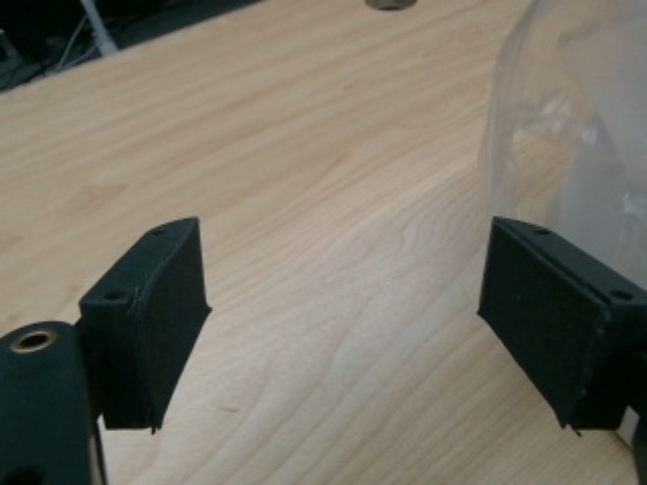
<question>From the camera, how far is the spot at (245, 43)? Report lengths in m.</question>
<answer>0.389</answer>
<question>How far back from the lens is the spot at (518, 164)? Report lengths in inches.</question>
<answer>10.7</answer>
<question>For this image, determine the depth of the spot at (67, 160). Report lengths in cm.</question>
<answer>30.0</answer>
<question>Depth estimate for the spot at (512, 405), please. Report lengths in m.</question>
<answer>0.181</answer>
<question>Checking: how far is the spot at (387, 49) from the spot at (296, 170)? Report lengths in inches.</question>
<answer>6.4</answer>
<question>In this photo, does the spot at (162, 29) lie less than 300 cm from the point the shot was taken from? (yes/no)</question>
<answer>yes</answer>
